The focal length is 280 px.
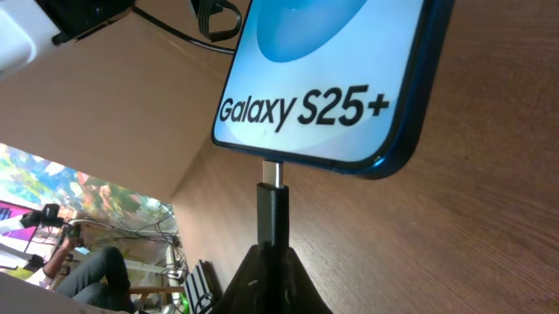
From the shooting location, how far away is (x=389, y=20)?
0.063 meters

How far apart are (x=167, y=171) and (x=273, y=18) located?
0.783 m

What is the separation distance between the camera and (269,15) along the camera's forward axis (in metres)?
0.098

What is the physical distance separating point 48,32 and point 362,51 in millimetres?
192

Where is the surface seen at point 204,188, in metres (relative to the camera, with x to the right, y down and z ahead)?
(-0.177, 0.081, 0.698)

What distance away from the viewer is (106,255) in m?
1.483

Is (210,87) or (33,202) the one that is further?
(33,202)

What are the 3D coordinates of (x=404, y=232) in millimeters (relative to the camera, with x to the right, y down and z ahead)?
(136, 81, 300)

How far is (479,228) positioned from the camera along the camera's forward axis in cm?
25.2

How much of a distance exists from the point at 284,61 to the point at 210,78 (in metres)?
0.735

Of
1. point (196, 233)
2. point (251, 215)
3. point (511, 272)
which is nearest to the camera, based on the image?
point (511, 272)

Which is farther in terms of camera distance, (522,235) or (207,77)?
(207,77)

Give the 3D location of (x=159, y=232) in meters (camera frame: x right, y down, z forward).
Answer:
(-1.051, 0.684, 2.525)

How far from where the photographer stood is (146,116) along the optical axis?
73.3cm

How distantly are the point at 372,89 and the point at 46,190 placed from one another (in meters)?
2.718

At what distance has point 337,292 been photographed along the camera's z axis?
0.328 meters

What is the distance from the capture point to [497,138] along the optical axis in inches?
10.71

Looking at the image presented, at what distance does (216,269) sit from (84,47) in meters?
0.562

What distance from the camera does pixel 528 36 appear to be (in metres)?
0.291

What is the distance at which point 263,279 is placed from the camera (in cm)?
7.2

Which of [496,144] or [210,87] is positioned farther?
[210,87]

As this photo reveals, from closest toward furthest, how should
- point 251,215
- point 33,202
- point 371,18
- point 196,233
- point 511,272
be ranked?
point 371,18 < point 511,272 < point 251,215 < point 196,233 < point 33,202

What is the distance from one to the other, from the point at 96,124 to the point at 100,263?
1.113 m
